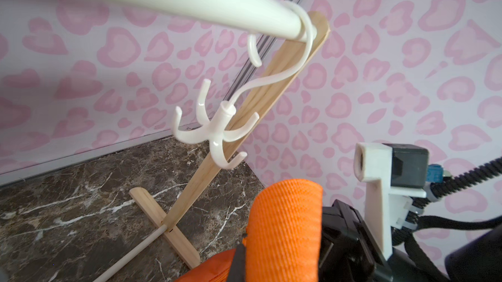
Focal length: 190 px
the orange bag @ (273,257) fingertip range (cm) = 3
